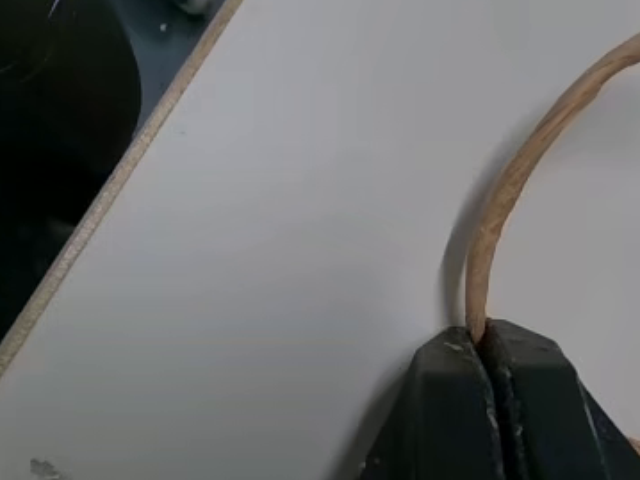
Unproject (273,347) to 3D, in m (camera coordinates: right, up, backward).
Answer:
(-0.006, -0.015, -0.097)

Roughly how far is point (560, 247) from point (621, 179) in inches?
0.65

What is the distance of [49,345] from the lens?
0.09m

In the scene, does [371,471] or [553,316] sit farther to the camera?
[553,316]

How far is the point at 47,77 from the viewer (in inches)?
13.14

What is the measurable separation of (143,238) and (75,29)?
26.1 centimetres

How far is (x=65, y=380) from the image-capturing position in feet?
0.30

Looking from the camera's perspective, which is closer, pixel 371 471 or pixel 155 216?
pixel 371 471

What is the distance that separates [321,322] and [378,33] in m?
0.05

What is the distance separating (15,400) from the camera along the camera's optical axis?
89 mm

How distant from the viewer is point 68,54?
0.33m

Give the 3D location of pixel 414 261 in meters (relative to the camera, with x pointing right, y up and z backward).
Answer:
(0.014, -0.003, -0.103)

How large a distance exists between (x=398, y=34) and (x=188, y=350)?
5.8 centimetres

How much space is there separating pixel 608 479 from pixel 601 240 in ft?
0.18

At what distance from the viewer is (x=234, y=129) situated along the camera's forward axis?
103 mm

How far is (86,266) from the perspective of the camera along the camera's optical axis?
0.10 m

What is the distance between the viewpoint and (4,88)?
1.085ft

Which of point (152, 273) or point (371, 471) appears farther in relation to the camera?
point (152, 273)

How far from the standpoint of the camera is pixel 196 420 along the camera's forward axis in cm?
9.3

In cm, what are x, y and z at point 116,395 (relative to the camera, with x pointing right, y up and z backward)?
(-2.6, -2.0, -9.2)
